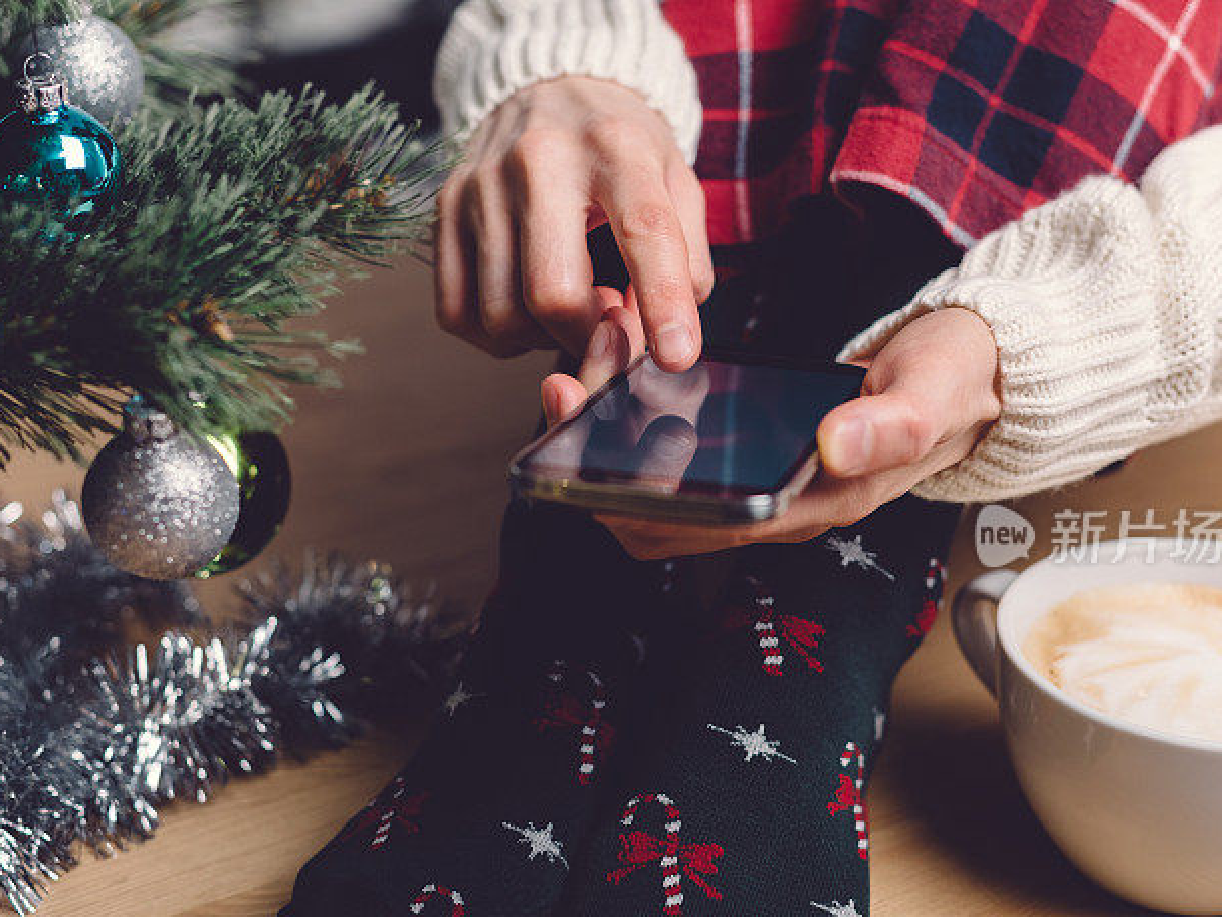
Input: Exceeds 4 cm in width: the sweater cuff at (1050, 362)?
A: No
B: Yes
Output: B
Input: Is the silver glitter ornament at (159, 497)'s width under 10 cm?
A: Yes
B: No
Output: A
